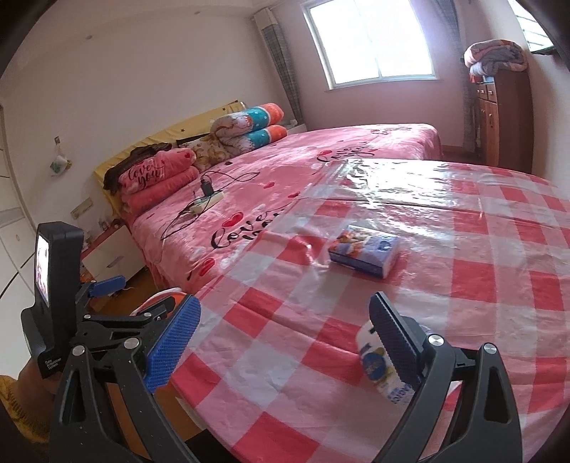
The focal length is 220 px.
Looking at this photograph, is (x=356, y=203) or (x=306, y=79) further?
(x=306, y=79)

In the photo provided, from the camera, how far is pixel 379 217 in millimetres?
300

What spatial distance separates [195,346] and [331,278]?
17.5 cm

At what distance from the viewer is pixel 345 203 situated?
14.29 inches

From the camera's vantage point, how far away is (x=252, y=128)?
1821mm

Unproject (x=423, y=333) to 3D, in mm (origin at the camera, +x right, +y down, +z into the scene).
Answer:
(57, 41, 73)

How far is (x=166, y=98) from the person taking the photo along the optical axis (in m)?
1.686

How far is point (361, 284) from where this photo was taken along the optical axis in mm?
219

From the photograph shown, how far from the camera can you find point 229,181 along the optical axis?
3.786 feet

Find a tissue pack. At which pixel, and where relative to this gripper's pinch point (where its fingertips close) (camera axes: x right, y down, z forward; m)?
(363, 255), offset (0.079, -0.016, 0.090)

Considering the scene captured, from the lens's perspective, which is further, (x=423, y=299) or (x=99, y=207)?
(x=99, y=207)

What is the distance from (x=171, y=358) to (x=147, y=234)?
112.2 cm

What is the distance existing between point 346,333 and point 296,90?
3157 millimetres

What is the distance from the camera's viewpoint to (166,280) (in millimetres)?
868

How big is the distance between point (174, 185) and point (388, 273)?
162.2 cm

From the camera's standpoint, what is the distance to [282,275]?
10.57 inches

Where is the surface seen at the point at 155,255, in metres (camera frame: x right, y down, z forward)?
(-0.551, 0.082, 0.803)

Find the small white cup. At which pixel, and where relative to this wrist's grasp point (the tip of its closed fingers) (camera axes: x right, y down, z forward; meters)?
(381,370), offset (0.065, 0.058, -0.007)

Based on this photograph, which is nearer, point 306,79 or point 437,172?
point 437,172
